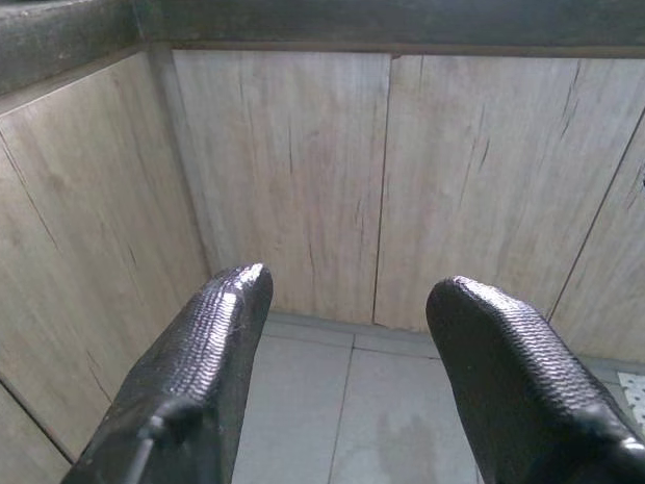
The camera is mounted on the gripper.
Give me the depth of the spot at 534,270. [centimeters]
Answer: 87.3 centimeters
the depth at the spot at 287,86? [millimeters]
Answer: 739 millimeters
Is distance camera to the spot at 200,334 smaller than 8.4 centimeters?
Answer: yes
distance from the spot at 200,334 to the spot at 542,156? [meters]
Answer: 0.781 meters
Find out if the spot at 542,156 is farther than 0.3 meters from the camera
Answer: yes
